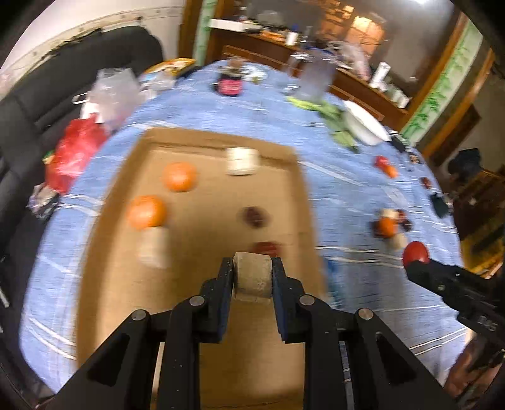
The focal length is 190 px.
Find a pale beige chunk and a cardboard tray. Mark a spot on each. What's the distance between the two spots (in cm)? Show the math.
Pale beige chunk: pixel (253, 279), depth ≈ 10.5 cm
Cardboard tray: pixel (294, 202), depth ≈ 23.6 cm
Difference in the image plane ≈ 7.2 cm
Depth difference = 23.6 - 10.5 = 13.1 cm
Straight-line distance = √(difference in the image plane² + depth difference²) = √(7.2² + 13.1²) = 14.9 cm
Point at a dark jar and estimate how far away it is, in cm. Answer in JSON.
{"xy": [229, 84], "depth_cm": 33.9}
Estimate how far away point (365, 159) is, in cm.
36.6
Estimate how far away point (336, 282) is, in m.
0.202
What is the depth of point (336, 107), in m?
0.461
